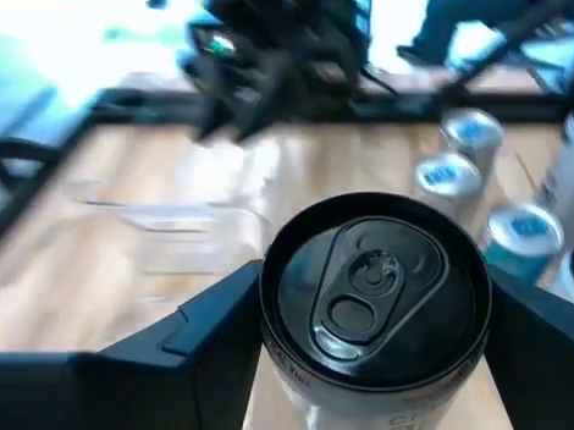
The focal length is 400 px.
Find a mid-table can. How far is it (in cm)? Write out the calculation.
Pixel: (446, 178)
Opposite edges: (418, 163), (479, 202)
Apparent span = sqrt((479 - 418)^2 + (202 - 163)^2) = 72 px
Real span ≈ 5.7 cm
Distance from the camera = focal length * real span / apparent span = 400 * 5.7 / 72 = 31.7 cm
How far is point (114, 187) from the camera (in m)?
0.506
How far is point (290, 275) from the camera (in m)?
0.101
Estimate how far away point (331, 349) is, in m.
0.090
